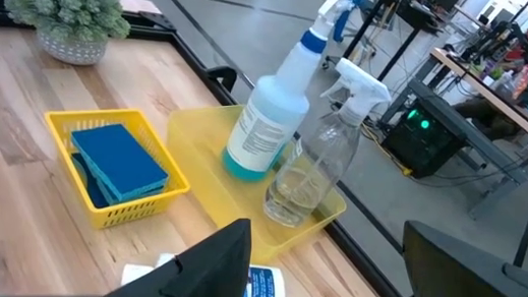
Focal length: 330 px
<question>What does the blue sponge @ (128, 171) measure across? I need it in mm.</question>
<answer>68 mm</answer>
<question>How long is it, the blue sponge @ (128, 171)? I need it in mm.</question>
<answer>107 mm</answer>
